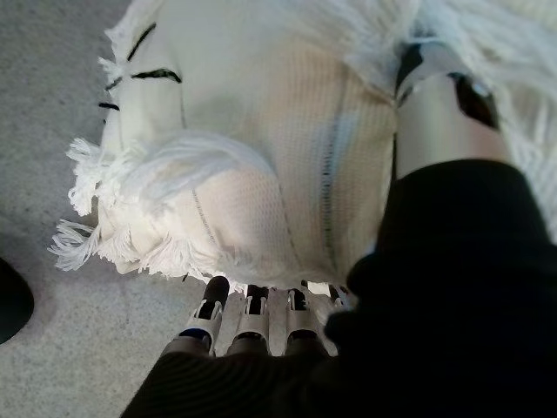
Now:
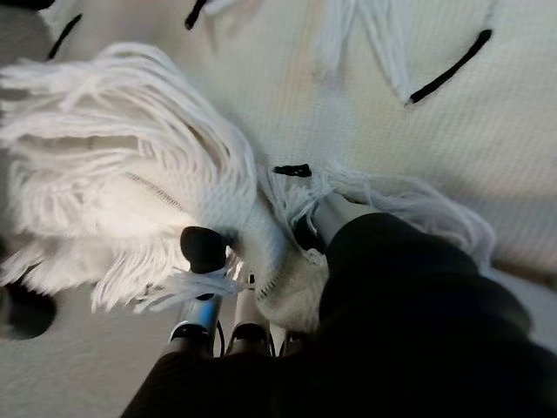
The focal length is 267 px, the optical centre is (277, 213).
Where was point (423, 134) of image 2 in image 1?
out of view
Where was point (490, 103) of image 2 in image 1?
out of view
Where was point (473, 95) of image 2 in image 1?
out of view
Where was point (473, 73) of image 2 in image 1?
out of view
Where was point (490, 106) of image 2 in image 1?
out of view
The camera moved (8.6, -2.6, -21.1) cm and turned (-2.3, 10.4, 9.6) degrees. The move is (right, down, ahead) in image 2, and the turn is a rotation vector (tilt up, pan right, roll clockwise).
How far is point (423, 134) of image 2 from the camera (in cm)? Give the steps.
In image 1: out of view, so can't triangulate
Estimated depth ≈ 14.6 cm
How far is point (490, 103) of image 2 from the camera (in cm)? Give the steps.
In image 1: out of view, so can't triangulate
Estimated depth ≈ 13.6 cm
